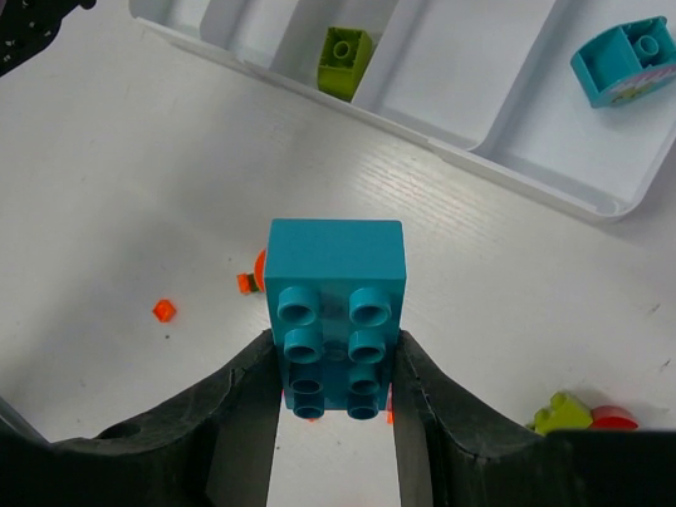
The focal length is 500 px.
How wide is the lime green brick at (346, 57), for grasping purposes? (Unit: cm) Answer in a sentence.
The physical width of the lime green brick at (346, 57) comes out to 3.7 cm.
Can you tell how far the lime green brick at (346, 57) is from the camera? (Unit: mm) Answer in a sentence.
Measured from the camera, the lime green brick at (346, 57) is 373 mm away.
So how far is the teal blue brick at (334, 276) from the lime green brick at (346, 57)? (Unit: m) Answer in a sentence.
The estimated distance from the lime green brick at (346, 57) to the teal blue brick at (334, 276) is 0.313 m.
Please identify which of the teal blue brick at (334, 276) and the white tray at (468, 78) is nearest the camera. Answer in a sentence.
Between the white tray at (468, 78) and the teal blue brick at (334, 276), the nearer to the camera turns out to be the teal blue brick.
